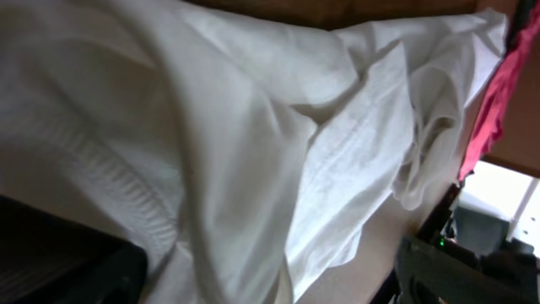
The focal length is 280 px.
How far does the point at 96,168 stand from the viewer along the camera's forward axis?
0.264 feet

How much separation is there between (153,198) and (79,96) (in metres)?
0.039

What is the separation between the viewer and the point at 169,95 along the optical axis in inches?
3.42

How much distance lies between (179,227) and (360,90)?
114mm

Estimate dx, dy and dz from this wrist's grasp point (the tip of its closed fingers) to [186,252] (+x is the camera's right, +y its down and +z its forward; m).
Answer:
(-0.033, 0.006, 0.015)

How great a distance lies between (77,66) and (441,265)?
0.109m

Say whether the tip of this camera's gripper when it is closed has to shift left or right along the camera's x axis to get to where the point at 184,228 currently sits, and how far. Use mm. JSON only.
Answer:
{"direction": "left", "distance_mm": 33}

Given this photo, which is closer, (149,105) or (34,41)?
(34,41)

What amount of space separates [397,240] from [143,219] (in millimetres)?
392

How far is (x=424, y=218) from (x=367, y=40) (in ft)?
1.507

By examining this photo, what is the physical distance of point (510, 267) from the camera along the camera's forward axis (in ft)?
1.417

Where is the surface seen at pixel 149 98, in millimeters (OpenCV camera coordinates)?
(-38, -17, 85)

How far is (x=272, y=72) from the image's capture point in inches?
4.43

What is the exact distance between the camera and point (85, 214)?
0.083m

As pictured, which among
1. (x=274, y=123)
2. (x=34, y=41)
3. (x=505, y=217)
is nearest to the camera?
(x=34, y=41)

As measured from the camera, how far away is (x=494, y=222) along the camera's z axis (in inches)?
98.90

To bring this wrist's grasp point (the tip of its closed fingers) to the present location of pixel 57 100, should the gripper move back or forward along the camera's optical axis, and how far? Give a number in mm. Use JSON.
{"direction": "back", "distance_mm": 23}

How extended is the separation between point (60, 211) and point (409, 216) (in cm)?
42.4

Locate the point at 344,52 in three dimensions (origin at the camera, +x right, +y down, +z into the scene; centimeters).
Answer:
(3.6, -5.0, 13.6)

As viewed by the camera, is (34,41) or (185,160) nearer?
(34,41)

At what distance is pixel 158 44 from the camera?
0.079 m

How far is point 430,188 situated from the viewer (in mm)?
447

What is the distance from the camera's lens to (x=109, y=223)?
3.45 inches

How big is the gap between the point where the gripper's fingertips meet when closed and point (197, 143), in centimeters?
4.5

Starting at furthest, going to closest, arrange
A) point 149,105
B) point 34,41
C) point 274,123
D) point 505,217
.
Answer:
point 505,217
point 274,123
point 149,105
point 34,41

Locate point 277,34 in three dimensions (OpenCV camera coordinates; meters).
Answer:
(0.002, -0.047, 0.107)

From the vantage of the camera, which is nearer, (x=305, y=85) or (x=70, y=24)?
(x=70, y=24)
